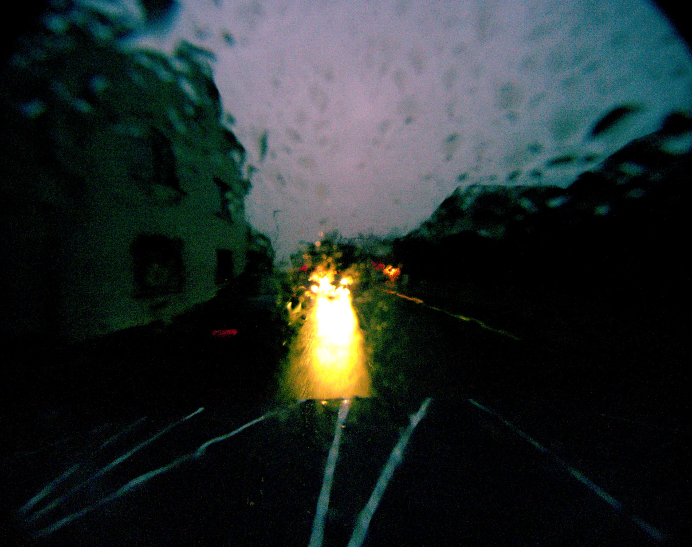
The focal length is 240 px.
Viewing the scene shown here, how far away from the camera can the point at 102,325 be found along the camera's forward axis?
475 centimetres

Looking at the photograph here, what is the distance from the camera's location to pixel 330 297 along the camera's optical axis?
692 inches

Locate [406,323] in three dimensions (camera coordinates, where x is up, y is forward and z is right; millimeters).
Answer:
(-1551, 8037, 1959)

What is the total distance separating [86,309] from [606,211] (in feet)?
34.4

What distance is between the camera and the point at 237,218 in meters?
11.2

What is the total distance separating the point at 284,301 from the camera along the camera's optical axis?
582 cm

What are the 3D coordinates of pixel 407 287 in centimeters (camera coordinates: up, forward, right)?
(-91, 1986, 490)

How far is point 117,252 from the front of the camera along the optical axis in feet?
16.7

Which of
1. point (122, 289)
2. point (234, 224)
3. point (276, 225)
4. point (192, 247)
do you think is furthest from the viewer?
point (276, 225)

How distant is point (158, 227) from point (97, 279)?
81.1 inches

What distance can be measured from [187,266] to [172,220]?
143cm

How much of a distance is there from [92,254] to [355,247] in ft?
114

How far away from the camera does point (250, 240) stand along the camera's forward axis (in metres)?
32.3

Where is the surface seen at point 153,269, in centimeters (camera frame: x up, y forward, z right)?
(19, 687, -549)

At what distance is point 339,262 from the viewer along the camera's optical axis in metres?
53.3

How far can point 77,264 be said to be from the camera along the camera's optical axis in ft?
14.2

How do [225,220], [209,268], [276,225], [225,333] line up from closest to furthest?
[225,333] → [209,268] → [225,220] → [276,225]

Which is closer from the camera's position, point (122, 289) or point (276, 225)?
point (122, 289)

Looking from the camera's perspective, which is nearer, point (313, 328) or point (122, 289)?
point (122, 289)

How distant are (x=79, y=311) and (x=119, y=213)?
2.12 metres

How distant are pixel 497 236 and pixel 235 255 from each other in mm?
10508

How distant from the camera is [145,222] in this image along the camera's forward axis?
5862mm

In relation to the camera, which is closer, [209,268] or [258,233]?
[209,268]
